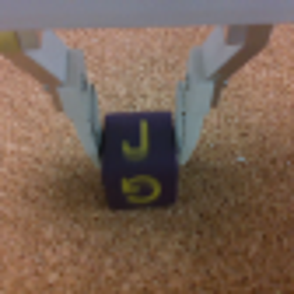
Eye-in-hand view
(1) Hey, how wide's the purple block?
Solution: 3.3 centimeters.
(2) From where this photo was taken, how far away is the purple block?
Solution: 16.4 centimeters.
